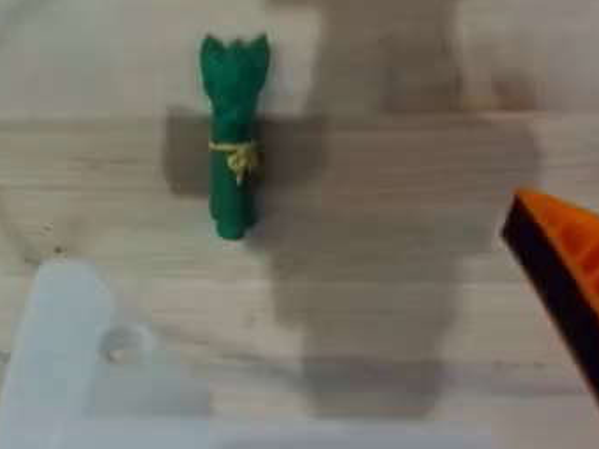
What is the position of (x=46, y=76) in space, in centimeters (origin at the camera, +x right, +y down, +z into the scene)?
(-13.4, -7.9, 32.6)

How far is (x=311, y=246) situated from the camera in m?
0.353

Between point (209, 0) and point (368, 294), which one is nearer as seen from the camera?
point (209, 0)

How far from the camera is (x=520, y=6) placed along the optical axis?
326 mm

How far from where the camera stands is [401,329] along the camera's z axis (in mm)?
368

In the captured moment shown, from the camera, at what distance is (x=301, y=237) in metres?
0.352

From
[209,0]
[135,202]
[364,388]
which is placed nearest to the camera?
[209,0]

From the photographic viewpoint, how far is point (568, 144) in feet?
1.125

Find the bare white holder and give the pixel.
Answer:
(59, 382)

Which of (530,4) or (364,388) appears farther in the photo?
(364,388)

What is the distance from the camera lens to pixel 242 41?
322mm

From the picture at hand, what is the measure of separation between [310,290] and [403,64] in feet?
0.423

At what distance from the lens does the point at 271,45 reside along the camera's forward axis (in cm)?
32.6

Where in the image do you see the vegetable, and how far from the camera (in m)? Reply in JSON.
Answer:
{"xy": [235, 135], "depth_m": 0.316}

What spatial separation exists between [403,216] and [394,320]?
2.32 inches

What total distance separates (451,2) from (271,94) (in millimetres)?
98

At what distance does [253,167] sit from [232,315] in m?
0.088

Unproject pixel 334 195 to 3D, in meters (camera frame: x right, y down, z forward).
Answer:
(0.018, -0.016, 0.346)

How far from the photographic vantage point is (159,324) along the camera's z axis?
0.364m
